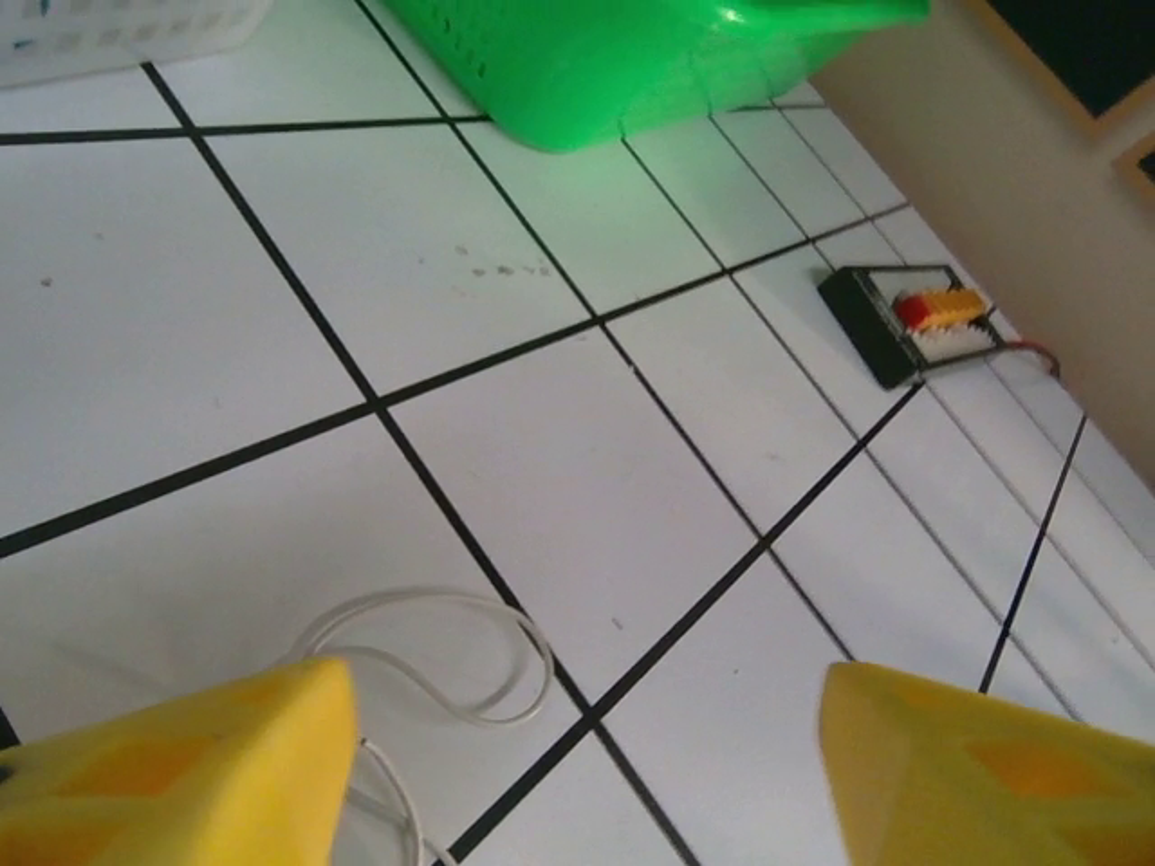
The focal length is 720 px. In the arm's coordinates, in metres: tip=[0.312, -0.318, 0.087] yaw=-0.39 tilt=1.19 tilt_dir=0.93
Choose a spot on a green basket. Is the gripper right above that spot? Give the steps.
Green basket: pixel (571, 73)
Where the gripper would land: (381, 797)
Gap right in the image ≈ 0.011 m
Gap up in the image ≈ 0.231 m
Image right, in the arm's axes = (cos(yaw), sin(yaw)) = (cos(-0.39), sin(-0.39)) = (0.925, -0.380)
Image up, in the arm's axes = (-sin(yaw), cos(yaw)) = (0.380, 0.925)
Move = gap right × image right + gap up × image up = 0.011 × (0.925, -0.380) + 0.231 × (0.380, 0.925) = (0.098, 0.209) m
New position = tip + move = (0.312, -0.318) + (0.098, 0.209) = (0.410, -0.109) m
Distance to move = √(0.098² + 0.209²) = 0.231 m
Lined up (within 0.02 m)? 0.231 ≥ 0.02, so no
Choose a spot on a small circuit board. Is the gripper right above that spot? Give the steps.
Small circuit board: pixel (912, 320)
Where the gripper would land: (381, 797)
Gap right in the image ≈ 0.233 m
Gap up in the image ≈ 0.246 m
Image right, in the arm's axes = (cos(yaw), sin(yaw)) = (cos(-0.39), sin(-0.39)) = (0.925, -0.380)
Image up, in the arm's axes = (-sin(yaw), cos(yaw)) = (0.380, 0.925)
Move = gap right × image right + gap up × image up = 0.233 × (0.925, -0.380) + 0.246 × (0.380, 0.925) = (0.309, 0.139) m
New position = tip + move = (0.312, -0.318) + (0.309, 0.139) = (0.621, -0.179) m
Distance to move = √(0.309² + 0.139²) = 0.339 m
Lined up (within 0.02 m)? 0.339 ≥ 0.02, so no
